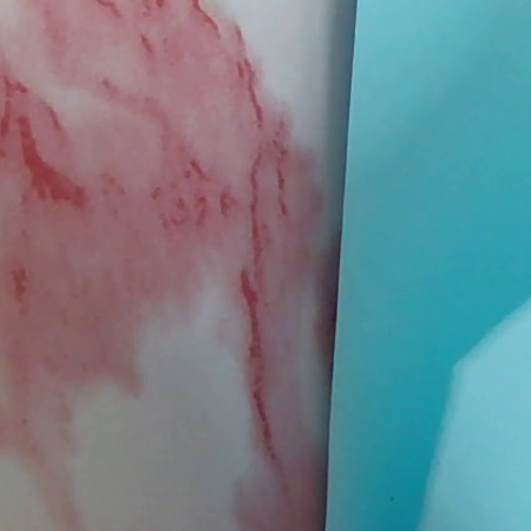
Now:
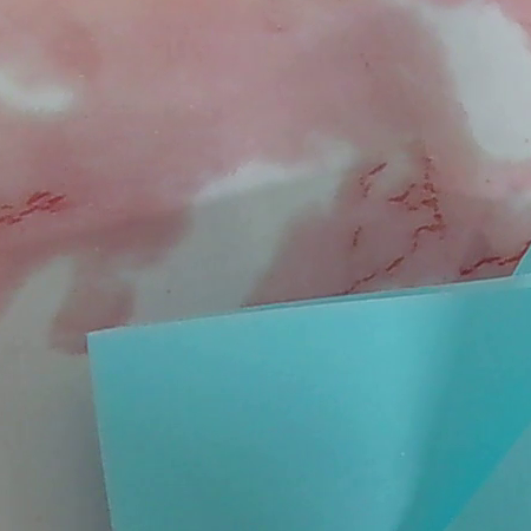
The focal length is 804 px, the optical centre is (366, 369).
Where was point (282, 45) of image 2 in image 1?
out of view
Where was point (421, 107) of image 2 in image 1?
out of view
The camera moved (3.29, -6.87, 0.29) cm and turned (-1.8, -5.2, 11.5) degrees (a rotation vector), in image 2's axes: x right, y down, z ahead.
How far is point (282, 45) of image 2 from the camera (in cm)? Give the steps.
Match in image 1: out of view, so can't triangulate
Estimated depth ≈ 10.0 cm
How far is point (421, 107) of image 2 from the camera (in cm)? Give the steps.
Match in image 1: out of view, so can't triangulate
Estimated depth ≈ 11.6 cm
